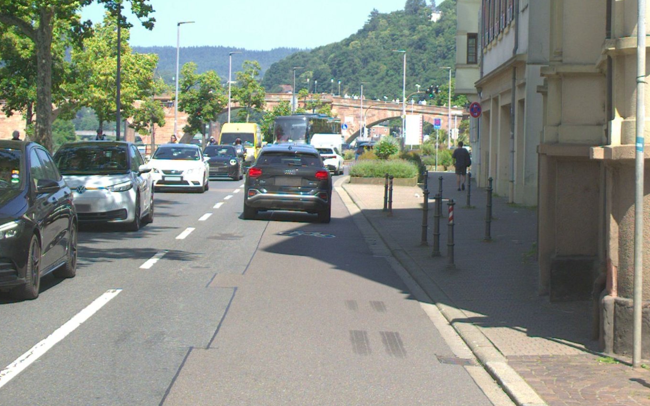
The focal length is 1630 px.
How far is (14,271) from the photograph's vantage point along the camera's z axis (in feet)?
50.6

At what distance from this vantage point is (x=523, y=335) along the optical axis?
13.9 metres

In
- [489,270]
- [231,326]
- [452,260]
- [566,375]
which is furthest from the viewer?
[452,260]

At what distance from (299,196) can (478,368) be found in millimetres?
19743

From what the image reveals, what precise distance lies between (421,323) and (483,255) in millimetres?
8551

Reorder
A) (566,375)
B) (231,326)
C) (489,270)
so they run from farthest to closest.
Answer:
(489,270)
(231,326)
(566,375)

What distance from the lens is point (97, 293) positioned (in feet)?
54.4

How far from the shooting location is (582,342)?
13314 millimetres

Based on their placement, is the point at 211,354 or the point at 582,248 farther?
the point at 582,248

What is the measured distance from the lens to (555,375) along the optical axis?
1155 centimetres

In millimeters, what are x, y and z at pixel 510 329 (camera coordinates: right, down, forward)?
(1616, 1094, 14241)

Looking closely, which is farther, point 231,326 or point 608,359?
point 231,326

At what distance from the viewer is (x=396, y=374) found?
11.6 m

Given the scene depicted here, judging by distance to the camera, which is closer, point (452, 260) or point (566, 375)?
point (566, 375)

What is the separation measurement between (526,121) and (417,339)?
101 feet

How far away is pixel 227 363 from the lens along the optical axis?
460 inches

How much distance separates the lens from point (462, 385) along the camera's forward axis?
11.3m

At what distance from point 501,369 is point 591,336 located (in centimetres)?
187

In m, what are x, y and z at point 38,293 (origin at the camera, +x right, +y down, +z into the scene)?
(-2.78, 0.87, 15.82)

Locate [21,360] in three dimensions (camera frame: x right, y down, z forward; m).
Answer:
(-2.13, 1.10, 11.43)

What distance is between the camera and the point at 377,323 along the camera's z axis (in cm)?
1480

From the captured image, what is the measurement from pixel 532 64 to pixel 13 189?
28.1 metres

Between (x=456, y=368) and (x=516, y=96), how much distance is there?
3808 cm
